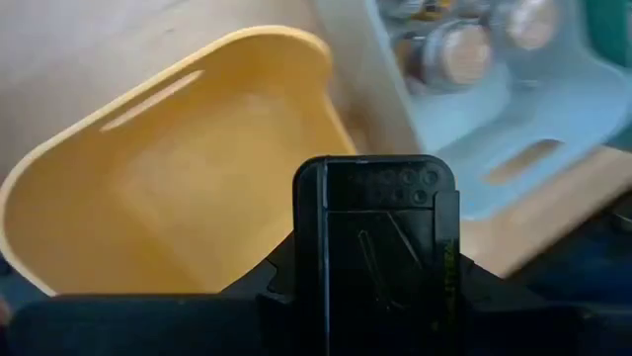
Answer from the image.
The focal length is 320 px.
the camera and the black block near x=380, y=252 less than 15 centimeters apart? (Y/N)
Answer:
Y
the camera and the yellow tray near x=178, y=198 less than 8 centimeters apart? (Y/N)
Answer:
N
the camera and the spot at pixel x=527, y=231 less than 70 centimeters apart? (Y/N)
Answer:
Y
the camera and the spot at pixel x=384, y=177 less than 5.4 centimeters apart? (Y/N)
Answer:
N
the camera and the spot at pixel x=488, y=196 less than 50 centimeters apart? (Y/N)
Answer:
Y
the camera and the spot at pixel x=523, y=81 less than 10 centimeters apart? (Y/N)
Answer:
N
